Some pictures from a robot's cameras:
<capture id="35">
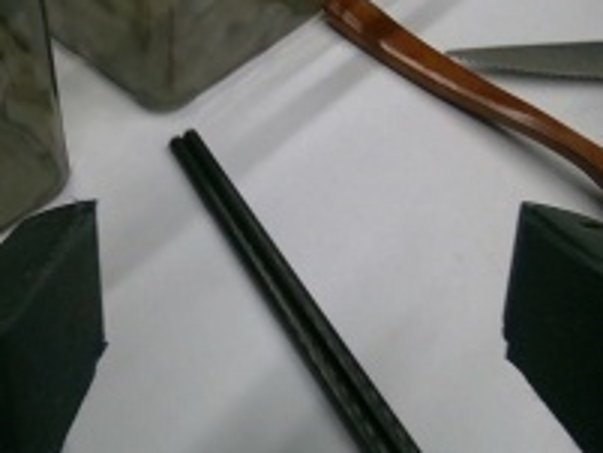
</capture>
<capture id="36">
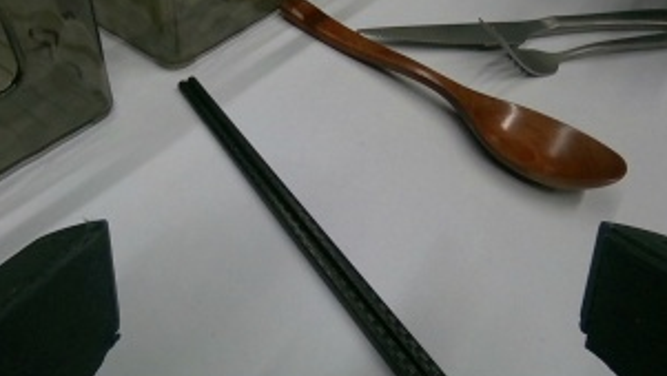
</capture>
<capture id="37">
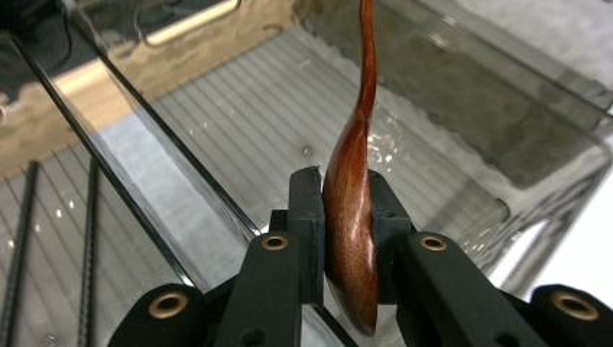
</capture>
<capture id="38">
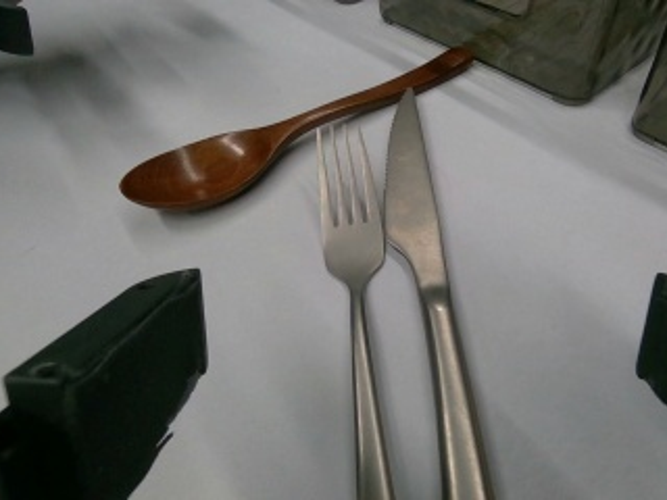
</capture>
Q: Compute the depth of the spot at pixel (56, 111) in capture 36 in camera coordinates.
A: roughly 175 millimeters
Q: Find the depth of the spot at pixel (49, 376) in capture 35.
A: roughly 77 millimeters
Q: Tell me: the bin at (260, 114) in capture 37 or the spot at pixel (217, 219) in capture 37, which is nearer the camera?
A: the spot at pixel (217, 219) in capture 37
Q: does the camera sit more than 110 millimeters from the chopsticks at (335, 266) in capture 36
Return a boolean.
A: true
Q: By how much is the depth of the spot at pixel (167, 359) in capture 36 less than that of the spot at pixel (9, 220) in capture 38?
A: 87 millimeters
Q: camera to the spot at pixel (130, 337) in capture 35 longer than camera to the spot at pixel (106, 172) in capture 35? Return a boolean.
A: false
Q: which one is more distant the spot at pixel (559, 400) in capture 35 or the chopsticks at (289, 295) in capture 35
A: the chopsticks at (289, 295) in capture 35
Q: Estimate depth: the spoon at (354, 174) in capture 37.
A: roughly 84 millimeters
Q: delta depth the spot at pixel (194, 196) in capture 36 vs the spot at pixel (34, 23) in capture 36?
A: roughly 31 millimeters
